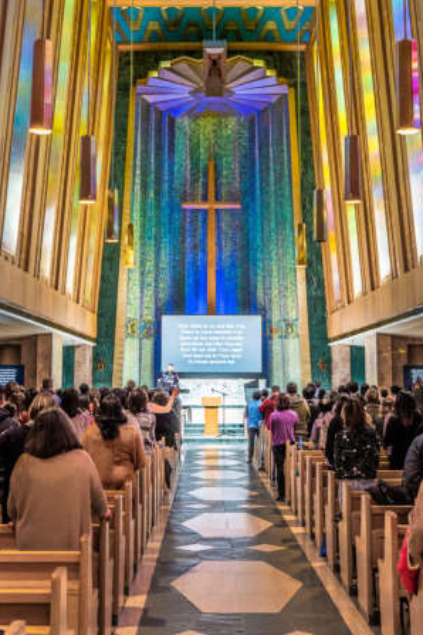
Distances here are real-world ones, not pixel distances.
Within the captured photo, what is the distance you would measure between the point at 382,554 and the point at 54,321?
12.3 m

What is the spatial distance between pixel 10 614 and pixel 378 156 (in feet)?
47.2

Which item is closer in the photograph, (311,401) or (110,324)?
(311,401)

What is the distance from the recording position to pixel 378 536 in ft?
18.7

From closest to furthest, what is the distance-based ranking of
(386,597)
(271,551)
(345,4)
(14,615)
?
1. (14,615)
2. (386,597)
3. (271,551)
4. (345,4)

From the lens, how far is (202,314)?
24.2 metres

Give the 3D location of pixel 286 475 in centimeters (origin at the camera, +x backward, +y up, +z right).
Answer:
(-1089, -204, 97)

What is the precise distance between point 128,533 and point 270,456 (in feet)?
21.4

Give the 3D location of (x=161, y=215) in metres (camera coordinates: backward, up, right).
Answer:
(-25.11, 3.12, -1.54)

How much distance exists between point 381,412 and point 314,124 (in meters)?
12.4

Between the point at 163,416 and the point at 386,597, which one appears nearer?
the point at 386,597

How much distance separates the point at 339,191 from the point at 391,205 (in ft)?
17.7

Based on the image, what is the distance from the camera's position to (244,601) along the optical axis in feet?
20.3

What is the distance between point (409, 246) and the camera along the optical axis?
14.2m

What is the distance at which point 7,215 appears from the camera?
1402 cm

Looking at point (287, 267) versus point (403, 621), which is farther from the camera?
point (287, 267)

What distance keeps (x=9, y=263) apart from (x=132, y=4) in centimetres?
956

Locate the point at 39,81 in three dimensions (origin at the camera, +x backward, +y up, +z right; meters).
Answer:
(-7.54, 2.18, -1.60)

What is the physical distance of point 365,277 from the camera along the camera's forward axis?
17884mm

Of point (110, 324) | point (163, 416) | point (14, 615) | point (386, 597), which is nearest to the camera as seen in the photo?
point (14, 615)

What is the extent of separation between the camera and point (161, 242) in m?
25.2

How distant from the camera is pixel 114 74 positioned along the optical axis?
2249 cm

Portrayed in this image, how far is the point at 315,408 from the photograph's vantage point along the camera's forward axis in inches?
471
